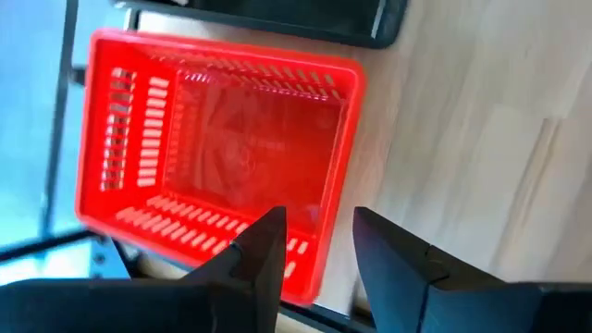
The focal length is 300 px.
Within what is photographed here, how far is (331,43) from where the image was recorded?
0.726 ft

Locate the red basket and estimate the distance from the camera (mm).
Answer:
(217, 158), 231 mm

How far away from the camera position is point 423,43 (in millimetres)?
205

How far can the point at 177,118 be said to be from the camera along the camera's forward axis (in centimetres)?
23.7

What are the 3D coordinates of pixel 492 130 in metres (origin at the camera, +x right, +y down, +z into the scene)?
(0.128, -0.026, 0.196)

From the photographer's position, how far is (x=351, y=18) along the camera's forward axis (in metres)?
0.202

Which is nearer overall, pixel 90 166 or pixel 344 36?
pixel 90 166

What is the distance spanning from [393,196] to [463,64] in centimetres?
10.1

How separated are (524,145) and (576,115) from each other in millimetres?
33

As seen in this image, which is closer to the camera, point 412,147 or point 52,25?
point 412,147

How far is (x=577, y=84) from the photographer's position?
0.181 metres

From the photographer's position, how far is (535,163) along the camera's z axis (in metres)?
0.191

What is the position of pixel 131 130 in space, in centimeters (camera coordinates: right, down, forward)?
(-11.7, -2.7, 21.0)

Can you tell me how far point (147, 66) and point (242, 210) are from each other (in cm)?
12.4

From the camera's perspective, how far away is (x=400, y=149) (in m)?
0.214

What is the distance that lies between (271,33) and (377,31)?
0.269 ft

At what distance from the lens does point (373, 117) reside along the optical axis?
0.716 ft

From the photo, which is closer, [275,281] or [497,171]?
[275,281]
